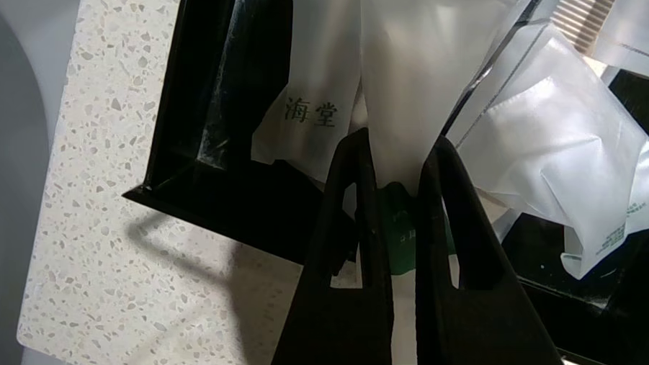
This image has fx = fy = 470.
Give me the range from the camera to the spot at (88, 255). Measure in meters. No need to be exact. 0.25 meters
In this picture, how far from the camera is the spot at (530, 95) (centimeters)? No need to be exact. 15 centimeters
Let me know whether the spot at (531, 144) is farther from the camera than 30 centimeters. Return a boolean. false
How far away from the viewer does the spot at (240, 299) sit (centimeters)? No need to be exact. 24 centimeters
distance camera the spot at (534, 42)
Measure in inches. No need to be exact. 6 inches
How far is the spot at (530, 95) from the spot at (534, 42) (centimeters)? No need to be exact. 2 centimeters
